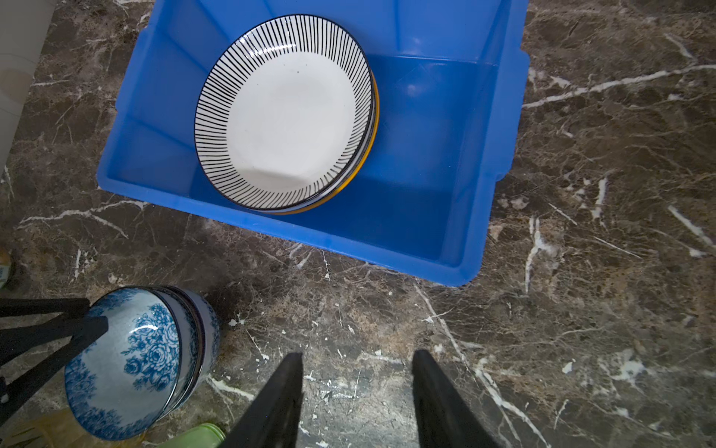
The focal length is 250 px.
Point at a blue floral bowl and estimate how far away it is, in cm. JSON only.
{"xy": [120, 378], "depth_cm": 25.3}
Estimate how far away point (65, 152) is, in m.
0.408
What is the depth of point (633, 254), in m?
0.231
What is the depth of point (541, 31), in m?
0.277
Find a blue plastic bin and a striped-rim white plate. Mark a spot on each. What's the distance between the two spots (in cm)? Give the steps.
Blue plastic bin: pixel (408, 218), depth ≈ 27.3 cm
Striped-rim white plate: pixel (287, 111), depth ≈ 29.6 cm
Offset in the image plane ≈ 18.3 cm
Depth offset = 29.6 - 27.3 = 2.3 cm
Distance = sqrt(offset in the image plane^2 + depth offset^2) = sqrt(18.3^2 + 2.3^2) = 18.4 cm
